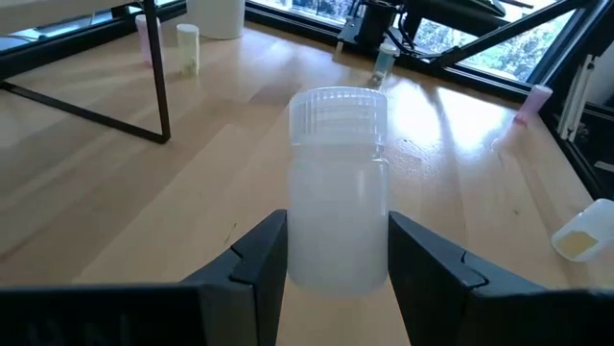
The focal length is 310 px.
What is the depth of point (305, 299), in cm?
22.6
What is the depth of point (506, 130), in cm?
50.6
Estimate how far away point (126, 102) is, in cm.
35.7
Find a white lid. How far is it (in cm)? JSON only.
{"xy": [338, 114], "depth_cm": 8.8}
